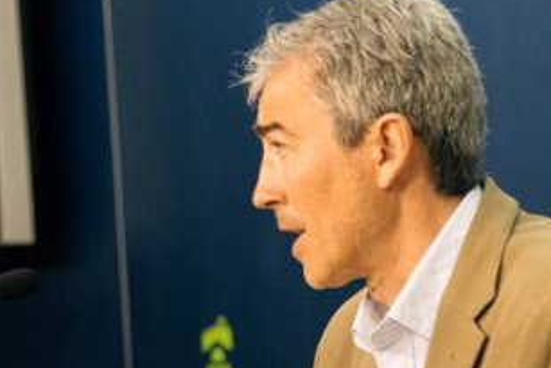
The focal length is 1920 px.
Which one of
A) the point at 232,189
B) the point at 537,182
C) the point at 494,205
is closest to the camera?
the point at 494,205

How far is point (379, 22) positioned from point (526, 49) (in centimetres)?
129

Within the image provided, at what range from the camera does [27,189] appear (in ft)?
14.6

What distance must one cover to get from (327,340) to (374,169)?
0.30 metres

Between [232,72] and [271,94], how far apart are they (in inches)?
72.4

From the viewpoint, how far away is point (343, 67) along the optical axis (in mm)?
2243

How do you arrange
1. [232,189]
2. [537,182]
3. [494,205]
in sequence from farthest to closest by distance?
[232,189], [537,182], [494,205]

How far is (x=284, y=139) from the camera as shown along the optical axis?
228cm

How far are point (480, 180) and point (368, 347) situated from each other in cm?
25

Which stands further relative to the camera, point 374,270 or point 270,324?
point 270,324

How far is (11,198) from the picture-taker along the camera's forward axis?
4429mm

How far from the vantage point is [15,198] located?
4.43m

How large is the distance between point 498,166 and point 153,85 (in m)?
1.02

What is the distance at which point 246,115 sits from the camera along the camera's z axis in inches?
162

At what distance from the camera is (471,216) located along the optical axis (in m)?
2.25

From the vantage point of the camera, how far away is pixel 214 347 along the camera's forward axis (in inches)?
166

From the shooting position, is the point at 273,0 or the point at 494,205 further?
the point at 273,0

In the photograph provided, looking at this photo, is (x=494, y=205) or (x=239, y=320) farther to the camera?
(x=239, y=320)

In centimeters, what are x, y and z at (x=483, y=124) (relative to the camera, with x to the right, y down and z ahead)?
(25, -7, 230)

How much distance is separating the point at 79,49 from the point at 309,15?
224 cm

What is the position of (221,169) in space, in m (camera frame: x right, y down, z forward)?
(-0.12, -0.03, 4.16)

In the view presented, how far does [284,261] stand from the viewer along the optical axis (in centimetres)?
405

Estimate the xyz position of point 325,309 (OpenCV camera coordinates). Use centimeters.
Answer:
(10, 26, 394)
